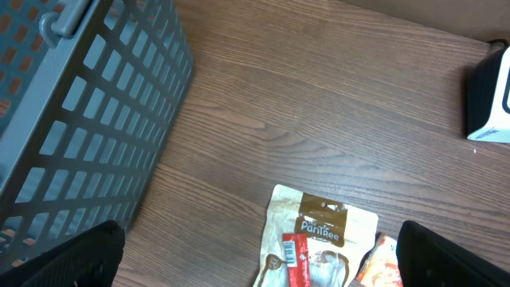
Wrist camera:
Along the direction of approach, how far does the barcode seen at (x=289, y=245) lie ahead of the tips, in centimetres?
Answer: About 18.8 cm
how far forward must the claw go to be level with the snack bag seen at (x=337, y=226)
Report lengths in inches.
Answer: About 8.3 in
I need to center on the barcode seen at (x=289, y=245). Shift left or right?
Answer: Right
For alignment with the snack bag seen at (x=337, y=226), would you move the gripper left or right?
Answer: Right
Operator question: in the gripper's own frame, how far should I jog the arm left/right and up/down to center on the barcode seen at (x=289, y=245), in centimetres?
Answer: 4.7 cm right / 21.1 cm down
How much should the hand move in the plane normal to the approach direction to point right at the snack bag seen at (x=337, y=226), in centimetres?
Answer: 11.6 cm right / 19.5 cm down
